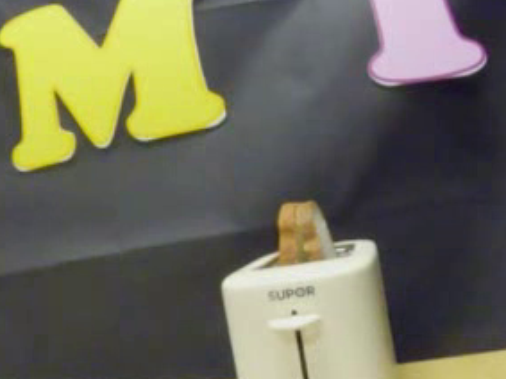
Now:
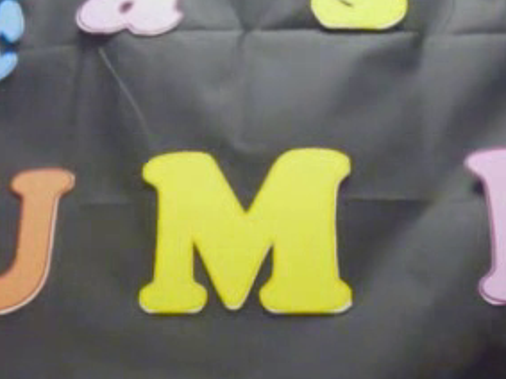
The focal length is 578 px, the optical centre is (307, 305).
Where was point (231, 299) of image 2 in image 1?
[100, 137]
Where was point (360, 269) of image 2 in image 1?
[230, 76]
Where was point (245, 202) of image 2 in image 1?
[99, 38]
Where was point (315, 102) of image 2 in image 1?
out of view
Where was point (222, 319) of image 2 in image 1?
[96, 160]
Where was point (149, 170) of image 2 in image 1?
[4, 35]
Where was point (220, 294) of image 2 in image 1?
[89, 134]
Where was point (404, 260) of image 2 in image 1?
[279, 58]
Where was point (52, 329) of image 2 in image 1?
out of view
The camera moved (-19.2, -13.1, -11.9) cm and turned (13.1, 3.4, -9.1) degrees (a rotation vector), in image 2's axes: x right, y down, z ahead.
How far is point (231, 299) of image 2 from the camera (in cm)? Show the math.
Same point in image 1: (100, 137)
Lens distortion: too large to triangulate
Depth by eye ≈ 90.2 cm
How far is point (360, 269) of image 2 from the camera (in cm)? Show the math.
Same point in image 1: (230, 76)
Lens distortion: too large to triangulate
Depth by eye ≈ 90.6 cm
